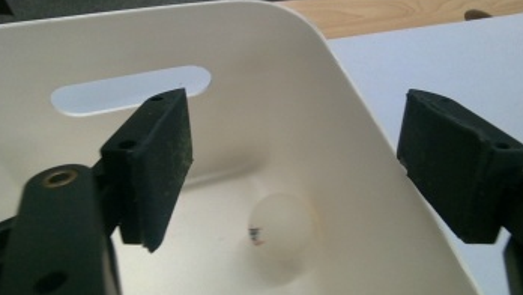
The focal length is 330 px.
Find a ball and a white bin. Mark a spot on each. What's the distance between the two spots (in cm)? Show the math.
Ball: at (280, 237), depth ≈ 24.0 cm
White bin: at (347, 110), depth ≈ 14.1 cm
Gap in the image plane ≈ 8.8 cm
Depth gap = 24.0 - 14.1 = 9.9 cm
Straight-line distance = sqrt(gap in the image plane^2 + depth gap^2) = sqrt(8.8^2 + 9.9^2) = 13.2 cm
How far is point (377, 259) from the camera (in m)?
0.146
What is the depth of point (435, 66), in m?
0.366
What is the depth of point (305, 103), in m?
0.175
